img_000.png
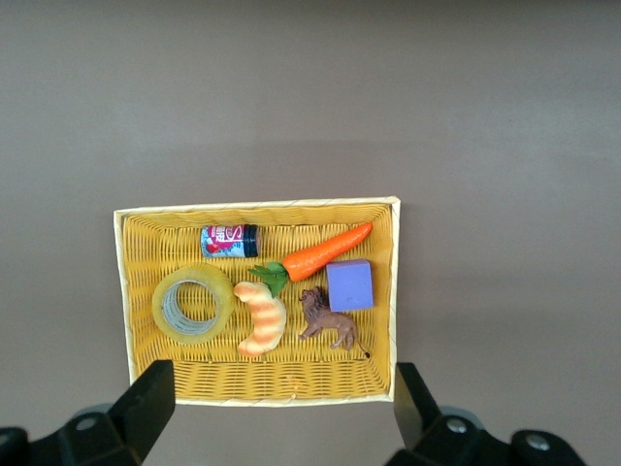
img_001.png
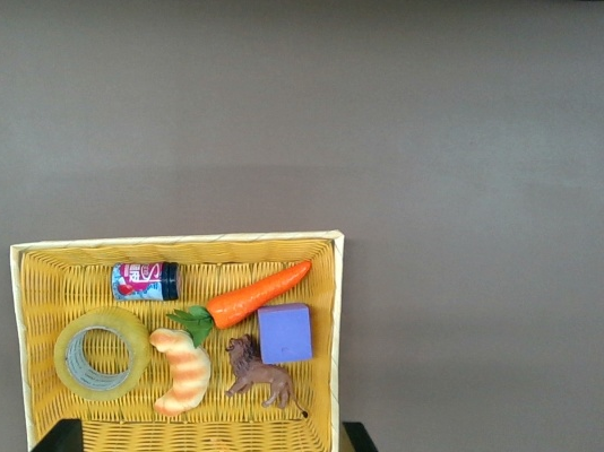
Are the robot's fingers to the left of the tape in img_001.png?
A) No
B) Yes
A
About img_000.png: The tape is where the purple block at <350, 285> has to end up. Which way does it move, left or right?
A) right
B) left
B
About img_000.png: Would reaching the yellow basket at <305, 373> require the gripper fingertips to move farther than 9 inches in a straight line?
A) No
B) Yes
B
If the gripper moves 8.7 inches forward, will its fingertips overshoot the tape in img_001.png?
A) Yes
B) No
B
